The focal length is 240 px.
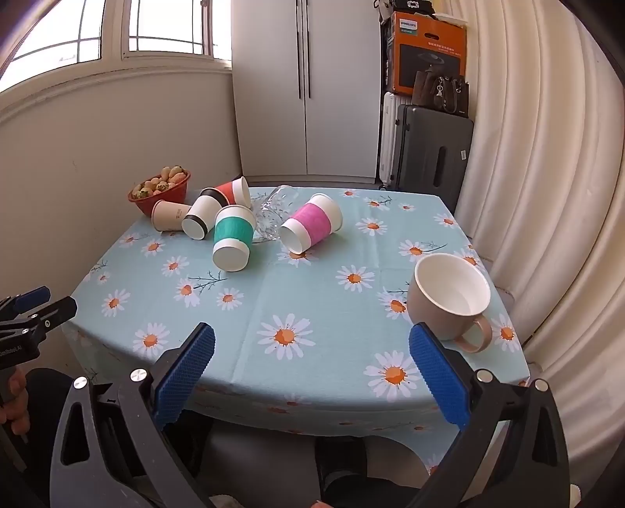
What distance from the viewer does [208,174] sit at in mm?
1331

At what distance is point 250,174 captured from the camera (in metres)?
1.761

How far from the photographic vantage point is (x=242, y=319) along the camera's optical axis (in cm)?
29.6

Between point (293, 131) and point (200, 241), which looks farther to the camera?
point (293, 131)

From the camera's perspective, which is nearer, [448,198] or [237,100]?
[448,198]

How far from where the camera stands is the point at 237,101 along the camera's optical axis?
1.386m

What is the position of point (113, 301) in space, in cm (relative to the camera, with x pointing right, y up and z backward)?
(-34.3, -7.3, -31.0)

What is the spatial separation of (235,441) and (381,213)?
674 millimetres

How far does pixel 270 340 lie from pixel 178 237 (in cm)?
32.5

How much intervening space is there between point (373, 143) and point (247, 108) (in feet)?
3.037

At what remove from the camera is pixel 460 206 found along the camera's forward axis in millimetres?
1107

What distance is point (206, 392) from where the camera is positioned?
0.827ft

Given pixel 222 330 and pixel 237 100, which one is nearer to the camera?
pixel 222 330

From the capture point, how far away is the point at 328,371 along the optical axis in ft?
0.785

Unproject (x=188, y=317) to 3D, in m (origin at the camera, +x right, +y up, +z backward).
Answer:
(-0.168, -0.079, -0.297)

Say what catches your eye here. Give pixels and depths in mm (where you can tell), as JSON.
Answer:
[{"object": "clear glass", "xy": [274, 213]}, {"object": "beige mug", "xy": [449, 298], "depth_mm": 279}, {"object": "brown paper cup", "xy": [169, 215], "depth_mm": 432}, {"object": "teal-sleeved cup", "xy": [231, 243], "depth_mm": 335}, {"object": "pink-sleeved cup", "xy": [311, 228], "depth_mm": 372}, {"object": "black-banded cup", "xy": [203, 216], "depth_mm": 420}]

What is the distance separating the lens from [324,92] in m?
1.306

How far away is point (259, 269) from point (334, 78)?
1.493m
